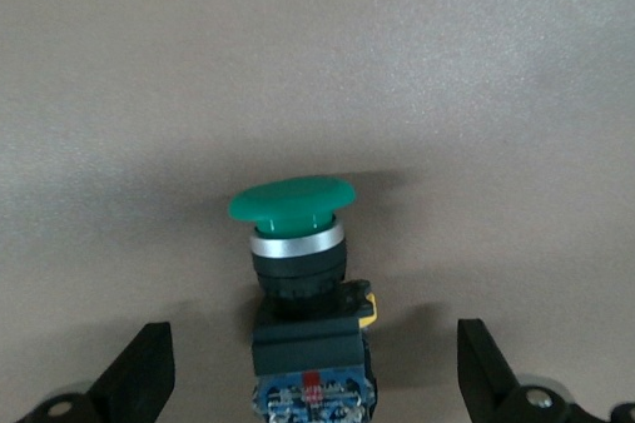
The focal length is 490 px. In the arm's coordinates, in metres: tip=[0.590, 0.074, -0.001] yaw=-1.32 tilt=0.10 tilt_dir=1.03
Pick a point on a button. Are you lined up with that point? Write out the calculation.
Button: at (307, 352)
Spot straight below the gripper: (315, 329)
Offset right in the picture ≈ 0.000 m
Offset up in the picture ≈ 0.002 m
Picture right, in the arm's axes = (cos(yaw), sin(yaw)) = (cos(-1.32), sin(-1.32)) = (0.248, -0.969)
Picture up, in the arm's axes = (-sin(yaw), cos(yaw)) = (0.969, 0.248)
Move = offset right × picture right + offset up × picture up = 0.000 × (0.248, -0.969) + 0.002 × (0.969, 0.248) = (0.002, 0.000) m
New position = tip + move = (0.590, 0.074) + (0.002, 0.000) = (0.592, 0.074) m
Distance to move = √(0.002² + 0.000²) = 0.002 m
Lined up (within 0.02 m)? 0.002 < 0.02, so yes
